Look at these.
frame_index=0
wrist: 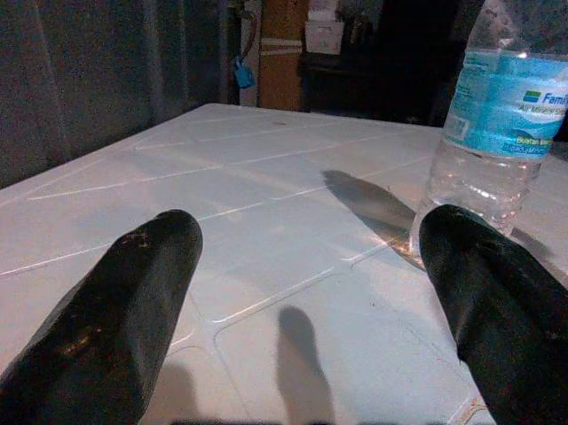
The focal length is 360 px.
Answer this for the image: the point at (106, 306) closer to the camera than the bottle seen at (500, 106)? Yes.
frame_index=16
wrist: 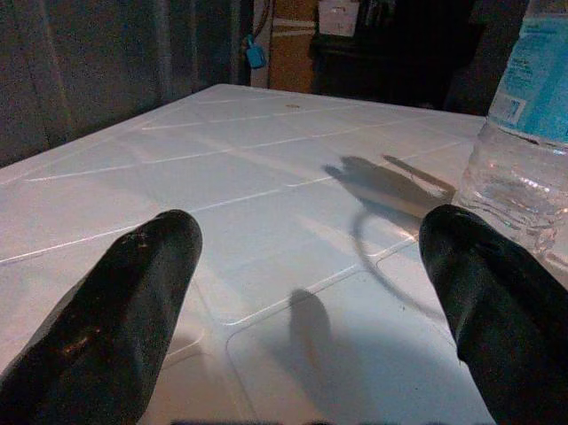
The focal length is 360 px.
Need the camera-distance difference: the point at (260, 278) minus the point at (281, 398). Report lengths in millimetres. 66
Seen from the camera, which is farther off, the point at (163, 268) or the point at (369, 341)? point at (369, 341)
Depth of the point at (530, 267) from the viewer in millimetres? 69
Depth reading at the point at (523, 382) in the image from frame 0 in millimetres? 62
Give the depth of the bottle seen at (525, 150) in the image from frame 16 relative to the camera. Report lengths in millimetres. 188
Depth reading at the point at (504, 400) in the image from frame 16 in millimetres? 68
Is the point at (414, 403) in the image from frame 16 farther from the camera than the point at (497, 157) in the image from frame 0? No.
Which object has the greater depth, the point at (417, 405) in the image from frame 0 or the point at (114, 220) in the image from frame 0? point at (114, 220) in the image from frame 0
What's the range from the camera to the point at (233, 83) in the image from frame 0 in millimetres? 892
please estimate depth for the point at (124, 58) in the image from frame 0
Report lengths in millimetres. 496
